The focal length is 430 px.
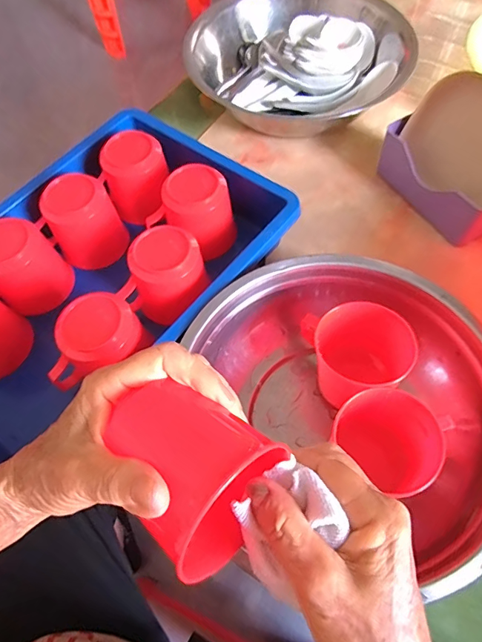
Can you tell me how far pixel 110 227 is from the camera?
0.43 meters

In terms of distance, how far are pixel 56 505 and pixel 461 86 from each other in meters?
0.52

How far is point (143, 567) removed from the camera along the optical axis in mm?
748

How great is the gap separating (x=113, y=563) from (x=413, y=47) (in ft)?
2.24

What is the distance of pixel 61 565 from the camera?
1.511ft

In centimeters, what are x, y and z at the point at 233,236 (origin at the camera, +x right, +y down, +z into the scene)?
(-0.9, -9.1, 46.6)

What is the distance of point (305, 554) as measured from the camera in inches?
7.53

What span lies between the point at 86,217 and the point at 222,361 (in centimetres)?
19.2

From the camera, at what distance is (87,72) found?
4.848ft

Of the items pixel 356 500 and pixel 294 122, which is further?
pixel 294 122

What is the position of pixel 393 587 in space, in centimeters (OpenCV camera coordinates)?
(6.6, 11.6, 18.5)

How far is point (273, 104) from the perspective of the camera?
541mm

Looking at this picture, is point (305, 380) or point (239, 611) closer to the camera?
point (305, 380)

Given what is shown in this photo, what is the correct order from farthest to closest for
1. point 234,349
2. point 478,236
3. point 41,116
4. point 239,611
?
point 41,116
point 239,611
point 478,236
point 234,349

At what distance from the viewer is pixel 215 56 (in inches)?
22.58

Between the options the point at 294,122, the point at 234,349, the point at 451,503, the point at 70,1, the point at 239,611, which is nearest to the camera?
the point at 451,503

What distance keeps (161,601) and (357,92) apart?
2.728ft

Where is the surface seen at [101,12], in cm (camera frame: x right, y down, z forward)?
(-44.2, -98.1, 136.8)

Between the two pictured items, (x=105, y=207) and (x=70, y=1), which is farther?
(x=70, y=1)

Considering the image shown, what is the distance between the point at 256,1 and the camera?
1.932 feet

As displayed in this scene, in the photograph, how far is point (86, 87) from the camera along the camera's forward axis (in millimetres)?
1478

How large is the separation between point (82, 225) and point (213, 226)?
12.7 cm

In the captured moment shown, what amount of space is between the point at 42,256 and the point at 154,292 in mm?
119
